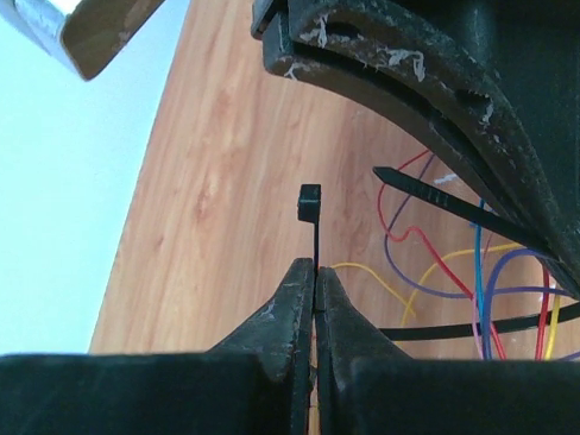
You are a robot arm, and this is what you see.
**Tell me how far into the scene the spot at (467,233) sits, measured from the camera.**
263 mm

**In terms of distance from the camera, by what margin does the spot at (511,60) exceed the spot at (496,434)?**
74 mm

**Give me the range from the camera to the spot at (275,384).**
41 mm

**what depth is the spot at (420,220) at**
288 mm

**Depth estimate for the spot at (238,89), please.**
491 mm

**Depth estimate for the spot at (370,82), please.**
113 mm

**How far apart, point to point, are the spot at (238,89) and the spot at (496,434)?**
490 mm

